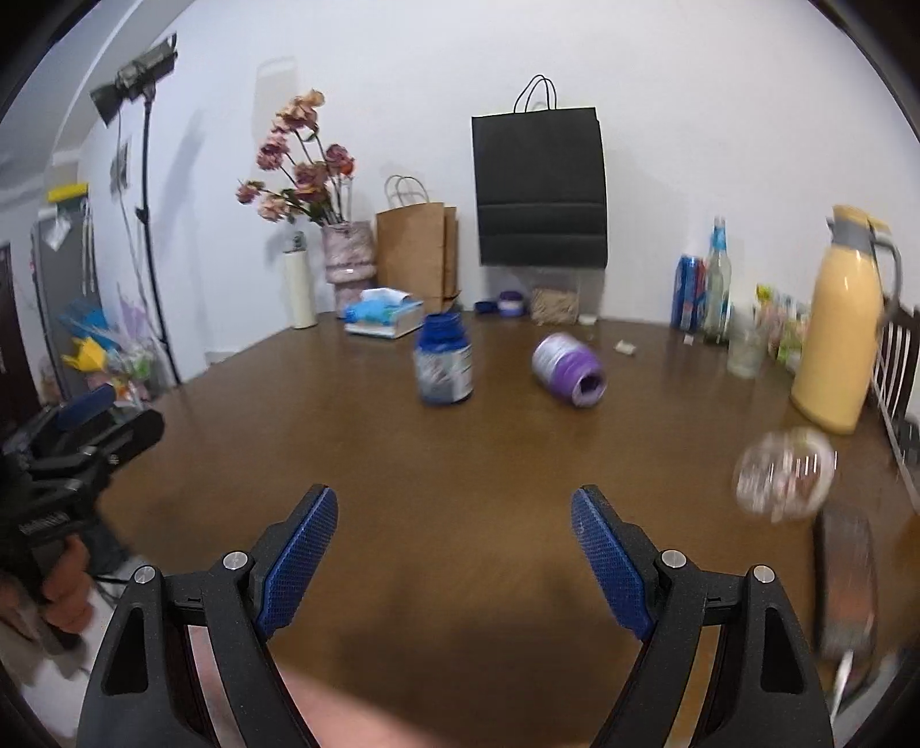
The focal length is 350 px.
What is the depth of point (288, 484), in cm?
29.1
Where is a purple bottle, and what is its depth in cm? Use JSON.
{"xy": [567, 365], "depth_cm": 37.7}
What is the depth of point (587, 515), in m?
0.10
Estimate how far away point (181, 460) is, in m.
0.32
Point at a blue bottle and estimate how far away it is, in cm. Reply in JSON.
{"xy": [442, 349], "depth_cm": 38.2}
